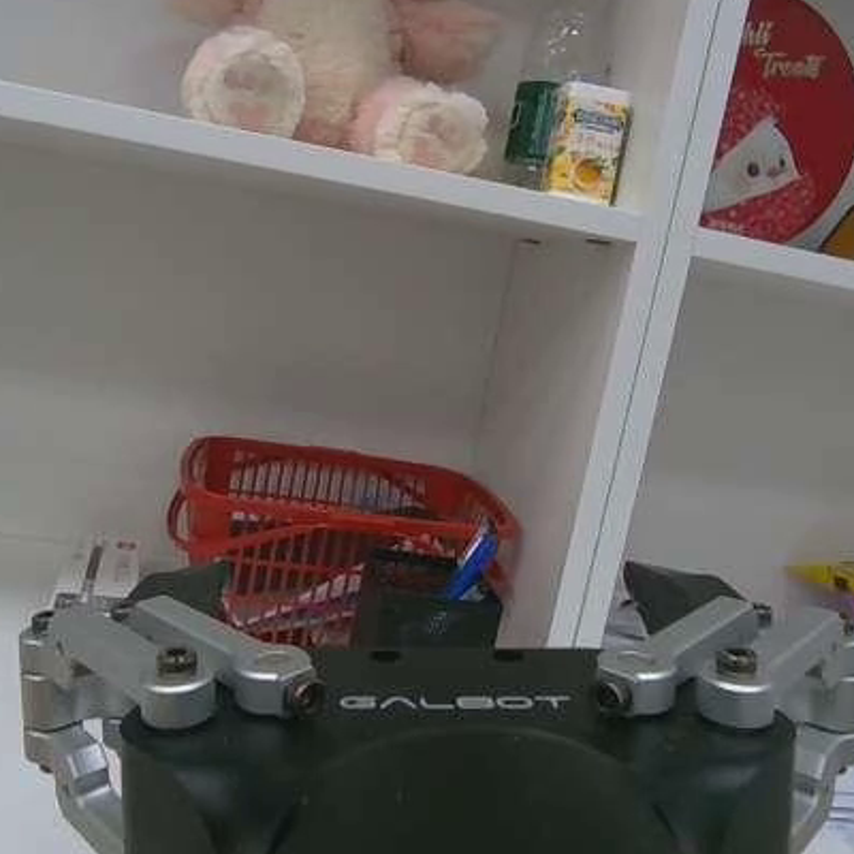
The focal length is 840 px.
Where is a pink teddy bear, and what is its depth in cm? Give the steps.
Pixel: (331, 56)
Edge pixels: (195, 19), (498, 19)
Size in pixels = 498 - 195 = 303 px
Real size ≈ 21.8 cm
Distance = focal length * real size / size in pixels = 840 * 21.8 / 303 = 60.4 cm
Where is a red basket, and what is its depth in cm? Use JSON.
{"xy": [297, 515], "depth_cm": 55.7}
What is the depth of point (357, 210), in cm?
70.1
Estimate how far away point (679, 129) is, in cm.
50.5
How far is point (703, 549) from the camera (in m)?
0.83
